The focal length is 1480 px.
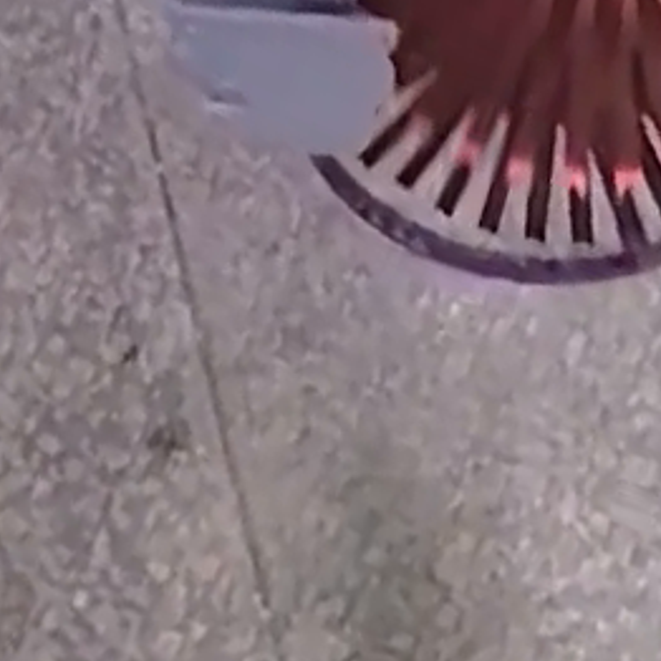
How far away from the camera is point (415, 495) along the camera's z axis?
1.973 ft

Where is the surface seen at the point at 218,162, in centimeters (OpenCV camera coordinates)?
(-4.8, -7.2, 62.9)

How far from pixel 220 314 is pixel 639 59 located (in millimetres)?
214

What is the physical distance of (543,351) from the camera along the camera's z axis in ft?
2.01

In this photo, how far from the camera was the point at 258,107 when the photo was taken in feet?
1.62

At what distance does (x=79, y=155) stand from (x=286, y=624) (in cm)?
21.4

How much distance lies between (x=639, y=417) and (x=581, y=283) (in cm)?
5.9

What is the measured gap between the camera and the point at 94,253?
24.53 inches

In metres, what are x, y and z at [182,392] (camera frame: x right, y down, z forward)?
(-0.061, 0.025, 0.610)

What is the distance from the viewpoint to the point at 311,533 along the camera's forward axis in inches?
23.39

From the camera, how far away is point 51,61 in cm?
64.5

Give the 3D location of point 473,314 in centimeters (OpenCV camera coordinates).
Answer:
(5.9, -0.7, 61.6)

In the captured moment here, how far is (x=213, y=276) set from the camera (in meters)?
0.62

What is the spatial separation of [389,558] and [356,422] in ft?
0.18

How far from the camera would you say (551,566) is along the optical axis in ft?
1.95

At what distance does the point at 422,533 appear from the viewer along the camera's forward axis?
0.60 meters

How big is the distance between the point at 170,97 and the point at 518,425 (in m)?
0.20

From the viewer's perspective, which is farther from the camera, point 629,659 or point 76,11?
point 76,11

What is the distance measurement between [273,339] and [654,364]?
15.7 centimetres
